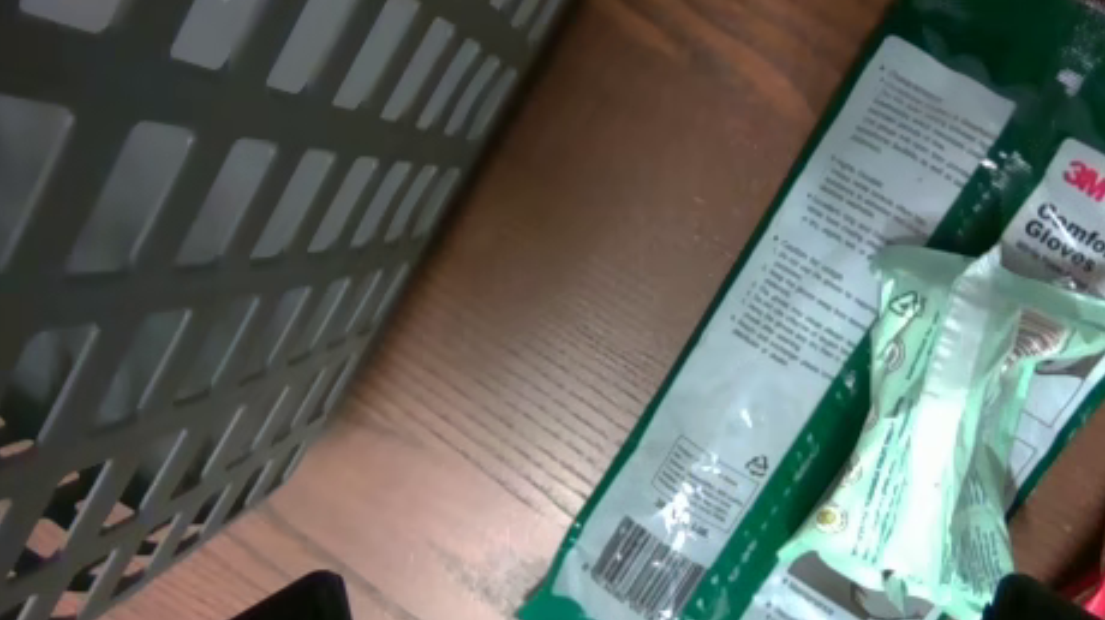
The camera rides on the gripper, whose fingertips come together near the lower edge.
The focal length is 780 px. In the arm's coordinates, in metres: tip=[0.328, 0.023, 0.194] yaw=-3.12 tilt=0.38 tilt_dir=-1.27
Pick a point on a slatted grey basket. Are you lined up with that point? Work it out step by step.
Slatted grey basket: pixel (202, 85)
Going straight down, the gripper lands at: (713, 388)
Offset right in the image ~ -0.070 m
Offset up in the image ~ 0.070 m
Image right, in the arm's axes = (cos(yaw), sin(yaw)) = (cos(-3.12), sin(-3.12)) = (-1.000, -0.022)
Image up, in the arm's axes = (-sin(yaw), cos(yaw)) = (0.022, -1.000)
Move = offset right * image right + offset up * image up = -0.070 * (-1.000, -0.022) + 0.070 * (0.022, -1.000) = (0.072, -0.068) m
Goal = tip + move = (0.328, 0.023) + (0.072, -0.068) = (0.400, -0.045) m
Distance to move = sqrt(0.072**2 + (-0.068)**2) = 0.099 m
Lined up (within 0.02 m)? 0.099 >= 0.02, so no
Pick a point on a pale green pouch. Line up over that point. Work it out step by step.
Pale green pouch: pixel (906, 529)
Going straight down, the gripper lands at: (713, 388)
Offset right in the image ~ 0.062 m
Offset up in the image ~ -0.038 m
Image right, in the arm's axes = (cos(yaw), sin(yaw)) = (cos(-3.12), sin(-3.12)) = (-1.000, -0.022)
Image up, in the arm's axes = (-sin(yaw), cos(yaw)) = (0.022, -1.000)
Move = offset right * image right + offset up * image up = 0.062 * (-1.000, -0.022) + (-0.038) * (0.022, -1.000) = (-0.063, 0.037) m
Goal = tip + move = (0.328, 0.023) + (-0.063, 0.037) = (0.265, 0.060) m
Distance to move = sqrt((-0.063)**2 + 0.037**2) = 0.073 m
Already lined up (within 0.02 m)? 0.073 >= 0.02, so no
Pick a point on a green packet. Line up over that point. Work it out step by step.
Green packet: pixel (1041, 133)
Going straight down, the gripper lands at: (713, 388)
Offset right in the image ~ 0.109 m
Offset up in the image ~ 0.090 m
Image right, in the arm's axes = (cos(yaw), sin(yaw)) = (cos(-3.12), sin(-3.12)) = (-1.000, -0.022)
Image up, in the arm's axes = (-sin(yaw), cos(yaw)) = (0.022, -1.000)
Move = offset right * image right + offset up * image up = 0.109 * (-1.000, -0.022) + 0.090 * (0.022, -1.000) = (-0.107, -0.092) m
Goal = tip + move = (0.328, 0.023) + (-0.107, -0.092) = (0.221, -0.069) m
Distance to move = sqrt((-0.107)**2 + (-0.092)**2) = 0.141 m
Already lined up (within 0.02 m)? 0.141 >= 0.02, so no
